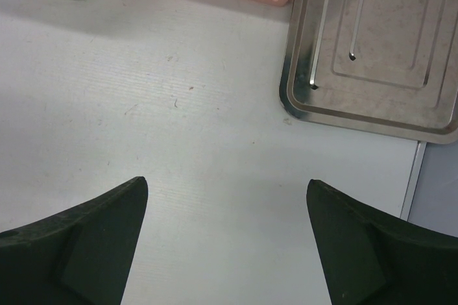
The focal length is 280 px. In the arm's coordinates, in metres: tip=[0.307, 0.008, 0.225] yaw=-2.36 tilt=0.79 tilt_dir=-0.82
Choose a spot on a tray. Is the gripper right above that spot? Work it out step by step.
Tray: pixel (386, 51)
Going straight down, the gripper lands at: (224, 149)
Offset right in the image ≈ 0.213 m
Offset up in the image ≈ 0.128 m
Image right, in the arm's axes = (cos(yaw), sin(yaw)) = (cos(-2.36), sin(-2.36)) = (-0.710, -0.704)
Image up, in the arm's axes = (-sin(yaw), cos(yaw)) = (0.704, -0.710)
Move = offset right · image right + offset up · image up = 0.213 · (-0.710, -0.704) + 0.128 · (0.704, -0.710) = (-0.061, -0.241) m
New position = tip + move = (0.307, 0.008) + (-0.061, -0.241) = (0.246, -0.233) m
Distance to move = √((-0.061)² + (-0.241)²) = 0.249 m
Lined up (within 0.02 m)? 0.249 ≥ 0.02, so no
